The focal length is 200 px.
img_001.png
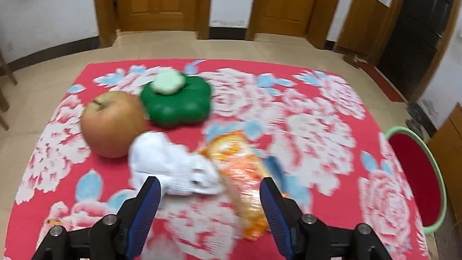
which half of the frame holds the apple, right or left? Left
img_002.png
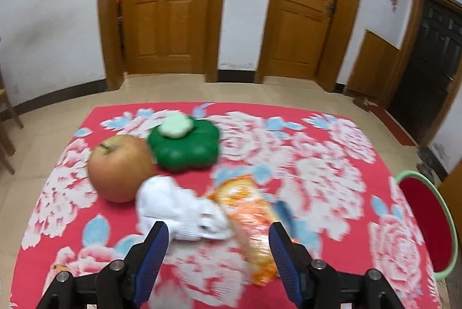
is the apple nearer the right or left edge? Left
